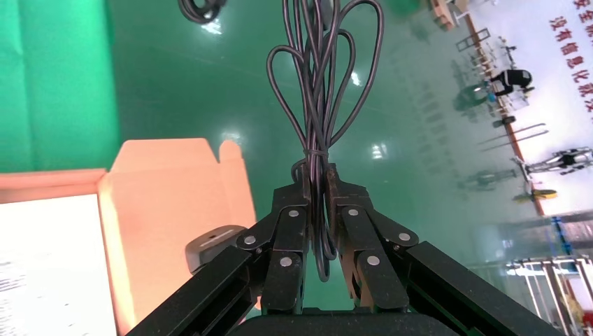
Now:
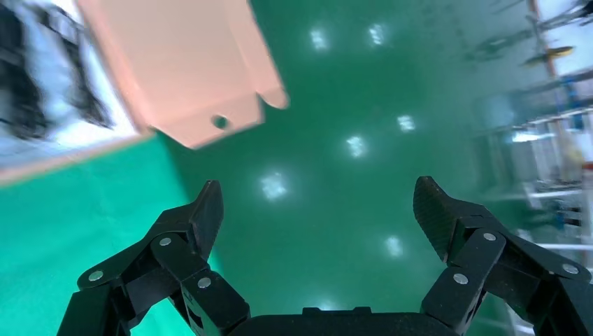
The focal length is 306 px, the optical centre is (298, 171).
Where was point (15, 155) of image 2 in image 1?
out of view
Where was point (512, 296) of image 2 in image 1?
on the gripper
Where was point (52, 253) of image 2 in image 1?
out of view
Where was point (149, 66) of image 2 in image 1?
[119, 247]
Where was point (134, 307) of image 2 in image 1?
on the gripper
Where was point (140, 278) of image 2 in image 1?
on the gripper
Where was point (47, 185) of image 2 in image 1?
out of view
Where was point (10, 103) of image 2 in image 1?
out of view
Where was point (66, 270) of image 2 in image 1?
out of view
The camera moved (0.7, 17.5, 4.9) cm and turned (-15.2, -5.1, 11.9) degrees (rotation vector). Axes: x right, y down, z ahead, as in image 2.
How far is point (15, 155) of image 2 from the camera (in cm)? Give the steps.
Same point in image 1: out of view, so can't triangulate
Depth ≈ 34.5 cm
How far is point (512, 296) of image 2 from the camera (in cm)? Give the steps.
Same point in image 1: it moves with the camera, so can't triangulate
Depth ≈ 9.7 cm
